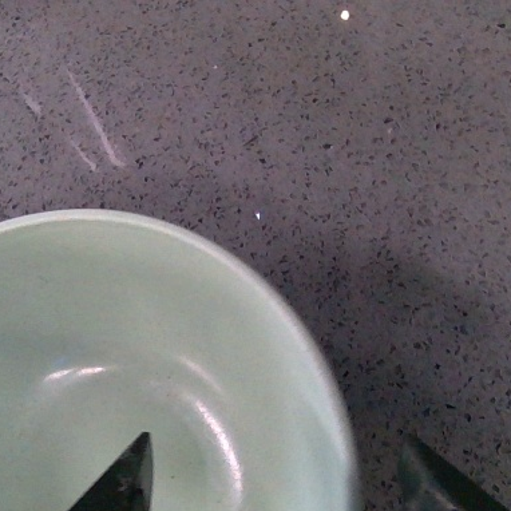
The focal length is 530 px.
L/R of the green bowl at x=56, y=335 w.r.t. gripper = left
